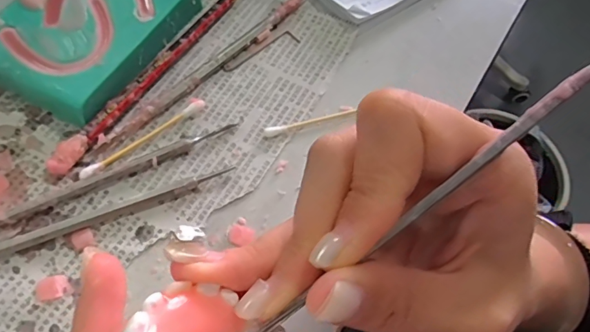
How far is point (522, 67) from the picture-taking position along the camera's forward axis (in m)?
1.608

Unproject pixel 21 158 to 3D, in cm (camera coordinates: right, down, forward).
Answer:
(-13.9, -0.4, 22.3)

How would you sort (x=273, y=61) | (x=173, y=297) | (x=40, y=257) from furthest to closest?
(x=273, y=61), (x=40, y=257), (x=173, y=297)

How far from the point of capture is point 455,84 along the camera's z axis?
0.275 m

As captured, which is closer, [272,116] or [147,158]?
[147,158]

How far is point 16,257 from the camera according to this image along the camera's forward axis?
0.200m

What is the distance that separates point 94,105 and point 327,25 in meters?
0.145

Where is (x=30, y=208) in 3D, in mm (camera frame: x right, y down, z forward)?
(-123, 20, 204)

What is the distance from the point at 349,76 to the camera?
10.52 inches

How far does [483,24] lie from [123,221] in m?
0.254

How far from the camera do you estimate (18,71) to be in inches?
8.82

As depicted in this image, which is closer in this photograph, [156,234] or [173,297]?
[173,297]

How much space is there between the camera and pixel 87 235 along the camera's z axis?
0.206 m

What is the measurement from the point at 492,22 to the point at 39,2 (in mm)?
276

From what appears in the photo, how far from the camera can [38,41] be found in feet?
0.763

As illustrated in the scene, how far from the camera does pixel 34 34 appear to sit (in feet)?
0.768

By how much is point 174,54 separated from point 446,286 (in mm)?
192

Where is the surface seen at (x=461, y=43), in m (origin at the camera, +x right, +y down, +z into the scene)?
(0.106, -0.078, 0.294)

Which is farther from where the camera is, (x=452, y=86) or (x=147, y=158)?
(x=452, y=86)

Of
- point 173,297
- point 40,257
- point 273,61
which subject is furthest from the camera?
point 273,61

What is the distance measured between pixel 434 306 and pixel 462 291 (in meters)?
0.012

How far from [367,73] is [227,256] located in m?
0.176

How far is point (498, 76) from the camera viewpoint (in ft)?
4.565
